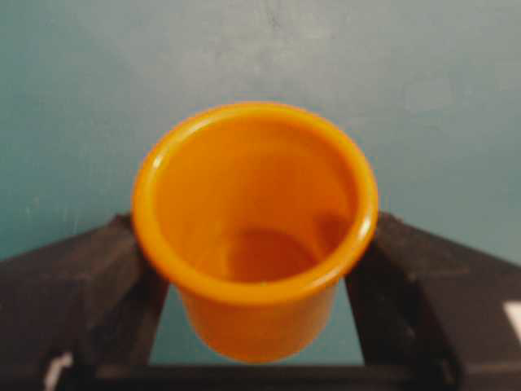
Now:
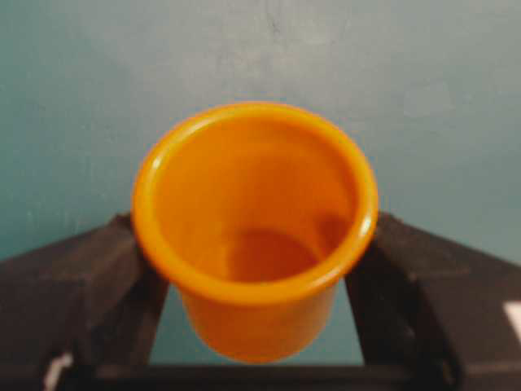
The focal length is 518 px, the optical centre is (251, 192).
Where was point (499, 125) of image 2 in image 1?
[500, 121]
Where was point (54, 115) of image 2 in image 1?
[53, 111]
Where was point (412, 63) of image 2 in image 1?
[413, 58]
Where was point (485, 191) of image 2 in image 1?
[485, 189]
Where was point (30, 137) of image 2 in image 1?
[29, 133]
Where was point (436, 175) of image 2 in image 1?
[436, 172]
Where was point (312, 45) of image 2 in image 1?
[312, 39]
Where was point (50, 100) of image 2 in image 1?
[48, 96]
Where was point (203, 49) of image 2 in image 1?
[202, 43]
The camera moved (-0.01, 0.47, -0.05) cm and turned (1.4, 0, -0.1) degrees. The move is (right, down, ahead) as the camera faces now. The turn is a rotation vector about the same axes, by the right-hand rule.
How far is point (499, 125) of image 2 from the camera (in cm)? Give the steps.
Same point in image 1: (500, 121)
Lens distortion: small
Corrected for the turn = (500, 121) rotated by (-1.4, 0, 0.1) degrees = (499, 134)
Shift in y = 134 − 125 = 9 px, too small to triangulate
Estimated depth ≈ 25.2 cm
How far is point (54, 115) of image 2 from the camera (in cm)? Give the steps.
Same point in image 1: (53, 111)
Lens distortion: small
Corrected for the turn = (53, 111) rotated by (-1.4, 0, 0.1) degrees = (54, 124)
Shift in y = 124 − 115 = 9 px, too small to triangulate
Estimated depth ≈ 27.1 cm
